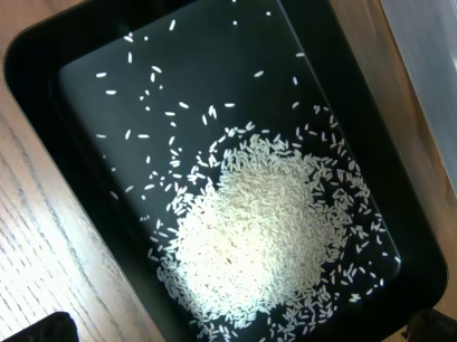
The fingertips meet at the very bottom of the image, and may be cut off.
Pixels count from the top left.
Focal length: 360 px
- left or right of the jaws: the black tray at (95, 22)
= left
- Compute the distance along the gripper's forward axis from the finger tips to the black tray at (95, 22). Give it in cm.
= 16.3
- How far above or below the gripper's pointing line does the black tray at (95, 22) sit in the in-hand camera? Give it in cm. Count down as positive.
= -7.3
